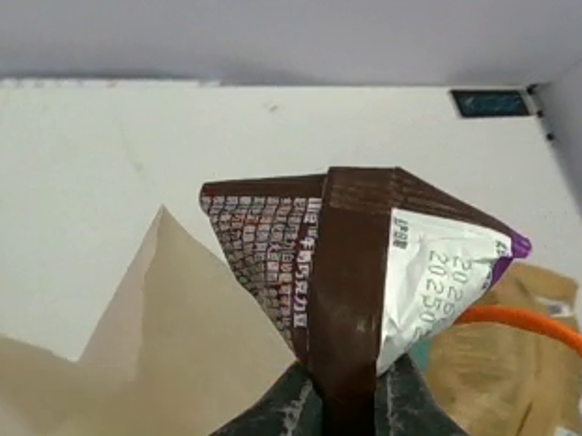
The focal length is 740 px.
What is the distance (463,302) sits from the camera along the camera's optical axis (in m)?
0.13

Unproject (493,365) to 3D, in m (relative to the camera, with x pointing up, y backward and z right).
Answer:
(-0.102, -0.493, 0.140)

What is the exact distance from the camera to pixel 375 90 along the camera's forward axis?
2.255ft

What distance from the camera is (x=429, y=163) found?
2.217 ft

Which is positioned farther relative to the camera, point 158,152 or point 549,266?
point 549,266

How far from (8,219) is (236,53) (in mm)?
213

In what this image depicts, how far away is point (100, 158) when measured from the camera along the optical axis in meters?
0.54

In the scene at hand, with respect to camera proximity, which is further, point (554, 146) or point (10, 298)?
point (554, 146)

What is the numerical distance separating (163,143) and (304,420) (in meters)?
0.48

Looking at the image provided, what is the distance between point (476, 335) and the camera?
50.3 centimetres

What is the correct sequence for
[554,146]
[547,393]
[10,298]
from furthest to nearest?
[554,146] → [547,393] → [10,298]

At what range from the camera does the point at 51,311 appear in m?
0.48

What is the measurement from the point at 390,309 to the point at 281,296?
0.74 inches

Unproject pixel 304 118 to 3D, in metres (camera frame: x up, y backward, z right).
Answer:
(0.083, -0.634, 0.013)

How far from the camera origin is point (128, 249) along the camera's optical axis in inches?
20.32

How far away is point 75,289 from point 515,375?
300 mm

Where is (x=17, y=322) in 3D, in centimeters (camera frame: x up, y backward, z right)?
(-6.5, -46.4, -16.4)

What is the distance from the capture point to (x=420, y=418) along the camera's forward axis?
0.10 m

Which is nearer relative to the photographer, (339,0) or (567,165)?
(339,0)

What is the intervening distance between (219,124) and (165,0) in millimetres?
111

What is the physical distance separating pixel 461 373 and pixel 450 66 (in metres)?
0.34

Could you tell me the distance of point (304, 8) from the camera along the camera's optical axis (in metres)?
0.56

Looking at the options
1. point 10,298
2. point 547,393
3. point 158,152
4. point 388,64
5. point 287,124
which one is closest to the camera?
point 10,298
